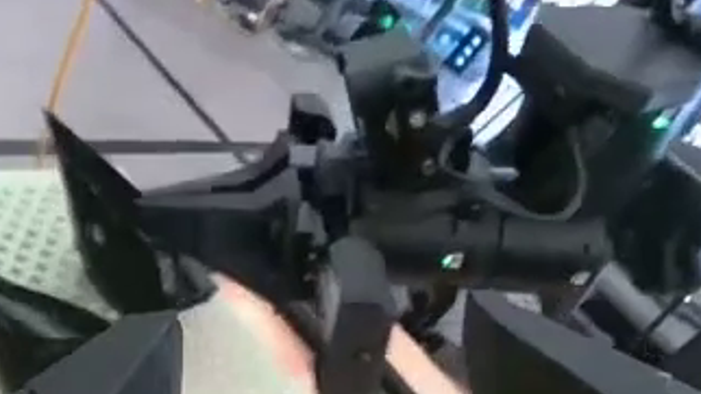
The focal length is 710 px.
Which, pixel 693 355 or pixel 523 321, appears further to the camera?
pixel 693 355

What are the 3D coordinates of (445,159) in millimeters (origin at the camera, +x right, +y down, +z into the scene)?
(36, -15, 289)

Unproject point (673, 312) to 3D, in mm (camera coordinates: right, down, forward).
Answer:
(427, 155, 1009)

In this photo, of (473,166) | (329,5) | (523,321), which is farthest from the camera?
(329,5)

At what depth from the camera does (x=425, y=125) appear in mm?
272

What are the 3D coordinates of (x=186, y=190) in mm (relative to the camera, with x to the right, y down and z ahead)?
(-74, -3, 308)

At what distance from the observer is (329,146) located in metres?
0.315

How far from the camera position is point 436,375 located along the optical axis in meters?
0.837

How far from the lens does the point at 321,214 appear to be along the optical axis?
0.965ft

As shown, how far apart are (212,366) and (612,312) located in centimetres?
76.4

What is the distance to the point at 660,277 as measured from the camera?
353 mm

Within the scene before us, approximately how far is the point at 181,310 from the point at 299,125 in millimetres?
119

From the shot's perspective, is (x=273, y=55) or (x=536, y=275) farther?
(x=273, y=55)

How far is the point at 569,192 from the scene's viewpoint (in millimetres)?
297

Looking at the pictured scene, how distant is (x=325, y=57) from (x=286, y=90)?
101.6cm

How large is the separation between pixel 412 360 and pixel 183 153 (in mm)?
2035

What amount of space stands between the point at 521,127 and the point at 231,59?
3.607m

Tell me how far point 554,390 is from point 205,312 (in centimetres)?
35.7

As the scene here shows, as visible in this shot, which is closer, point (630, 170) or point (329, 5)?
point (630, 170)

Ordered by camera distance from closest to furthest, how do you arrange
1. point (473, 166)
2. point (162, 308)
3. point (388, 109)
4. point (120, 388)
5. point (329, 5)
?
1. point (120, 388)
2. point (388, 109)
3. point (473, 166)
4. point (162, 308)
5. point (329, 5)

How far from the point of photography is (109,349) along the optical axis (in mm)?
83

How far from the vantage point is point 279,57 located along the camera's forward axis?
14.090 ft

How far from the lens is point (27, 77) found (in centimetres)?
239.9
